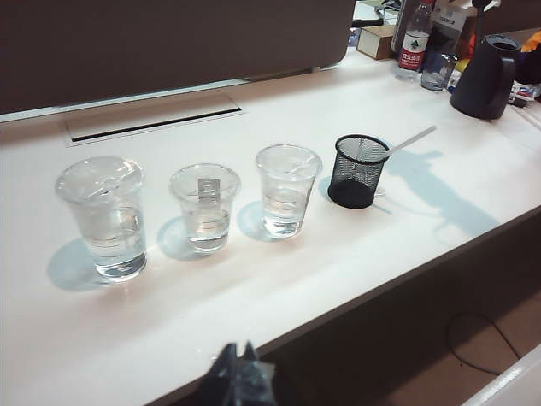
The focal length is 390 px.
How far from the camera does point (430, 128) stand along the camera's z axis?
862 mm

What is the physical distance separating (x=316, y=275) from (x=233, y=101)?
578 mm

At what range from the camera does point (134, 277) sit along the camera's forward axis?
533mm

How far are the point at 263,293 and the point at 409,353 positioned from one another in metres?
1.001

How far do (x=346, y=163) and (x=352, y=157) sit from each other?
0.116 feet

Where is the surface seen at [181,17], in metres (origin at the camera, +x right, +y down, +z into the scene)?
(-0.198, -0.414, 0.875)

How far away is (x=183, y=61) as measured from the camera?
942 mm

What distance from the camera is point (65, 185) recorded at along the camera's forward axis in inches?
17.33

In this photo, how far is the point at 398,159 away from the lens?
81.6cm

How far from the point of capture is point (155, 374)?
432 millimetres

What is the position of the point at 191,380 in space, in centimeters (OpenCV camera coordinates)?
(-8.6, 19.6, 43.0)

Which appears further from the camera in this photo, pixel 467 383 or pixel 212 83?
pixel 467 383

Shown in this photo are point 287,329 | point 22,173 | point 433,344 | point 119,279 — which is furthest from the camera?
point 433,344

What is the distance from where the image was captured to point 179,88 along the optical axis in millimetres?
975

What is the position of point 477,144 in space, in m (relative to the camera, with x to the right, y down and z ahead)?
(0.475, -0.134, 0.888)

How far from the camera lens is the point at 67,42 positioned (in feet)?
2.602

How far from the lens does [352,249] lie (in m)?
0.601

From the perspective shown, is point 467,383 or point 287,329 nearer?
point 287,329

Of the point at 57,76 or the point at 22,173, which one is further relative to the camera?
the point at 57,76

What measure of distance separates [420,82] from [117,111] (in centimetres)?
84.0

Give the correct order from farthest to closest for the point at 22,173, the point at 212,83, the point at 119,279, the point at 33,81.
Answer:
the point at 212,83 > the point at 33,81 > the point at 22,173 > the point at 119,279

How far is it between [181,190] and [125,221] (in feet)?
0.273

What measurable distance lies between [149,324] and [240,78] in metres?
0.753
